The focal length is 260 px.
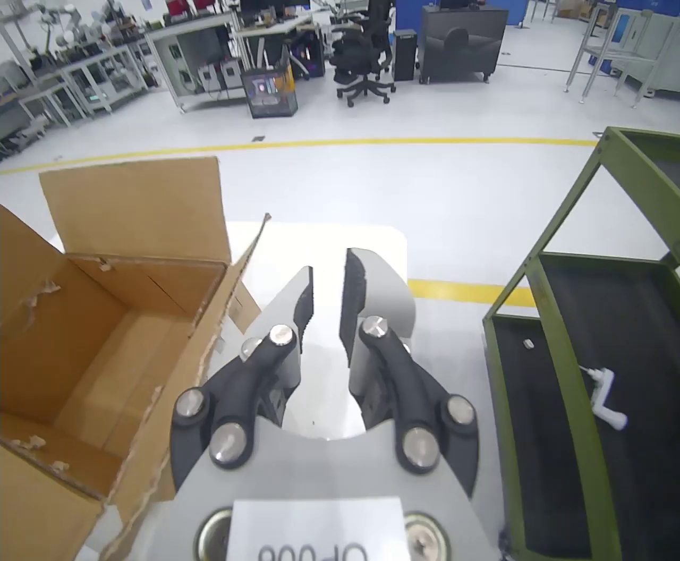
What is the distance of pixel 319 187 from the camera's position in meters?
1.765

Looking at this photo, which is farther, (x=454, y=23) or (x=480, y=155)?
(x=454, y=23)

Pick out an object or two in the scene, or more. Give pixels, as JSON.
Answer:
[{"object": "green cart", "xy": [541, 319]}]

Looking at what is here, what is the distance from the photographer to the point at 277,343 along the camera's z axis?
3.31 inches

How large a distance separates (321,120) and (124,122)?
108.04 inches

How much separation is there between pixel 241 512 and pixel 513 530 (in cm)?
89.5

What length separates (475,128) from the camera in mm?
2094

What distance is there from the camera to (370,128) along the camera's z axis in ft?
7.413

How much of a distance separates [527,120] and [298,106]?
7.376ft

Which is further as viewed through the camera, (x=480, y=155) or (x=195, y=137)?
(x=195, y=137)

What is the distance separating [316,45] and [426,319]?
3840mm

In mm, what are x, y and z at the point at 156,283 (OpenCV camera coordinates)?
(-265, 20, 379)

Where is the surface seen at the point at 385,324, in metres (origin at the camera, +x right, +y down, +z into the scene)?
(0.018, 0.019, 0.088)

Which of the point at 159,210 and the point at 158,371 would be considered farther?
the point at 158,371

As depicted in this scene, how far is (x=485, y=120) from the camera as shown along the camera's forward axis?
2164 mm

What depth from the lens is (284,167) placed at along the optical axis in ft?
6.511

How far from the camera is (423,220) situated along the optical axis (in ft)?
4.759

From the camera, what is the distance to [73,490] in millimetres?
176
